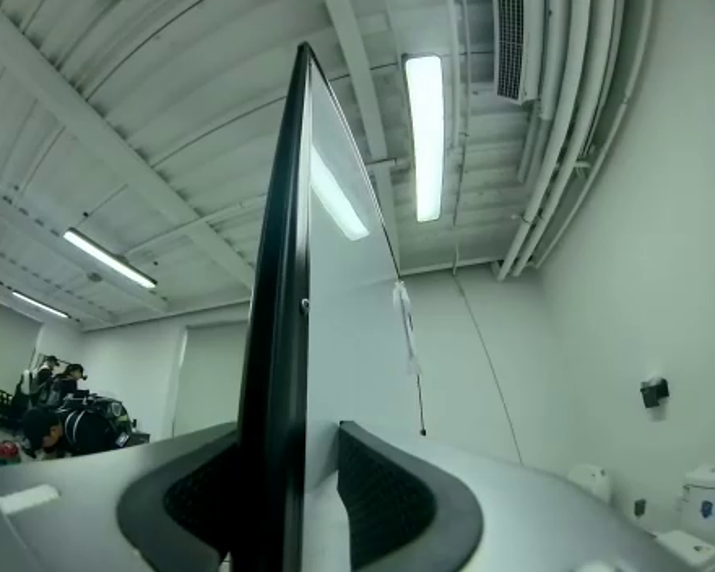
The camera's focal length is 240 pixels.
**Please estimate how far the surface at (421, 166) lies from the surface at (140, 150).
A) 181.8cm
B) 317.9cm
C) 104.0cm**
A)

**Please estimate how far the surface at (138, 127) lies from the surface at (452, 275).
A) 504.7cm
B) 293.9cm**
B)

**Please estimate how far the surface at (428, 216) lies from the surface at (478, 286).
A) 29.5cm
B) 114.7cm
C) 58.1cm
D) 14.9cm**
B)

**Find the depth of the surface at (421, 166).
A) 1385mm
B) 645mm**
A)

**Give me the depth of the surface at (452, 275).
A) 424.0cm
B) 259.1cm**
B)

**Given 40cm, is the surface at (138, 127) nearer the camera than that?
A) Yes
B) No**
B)

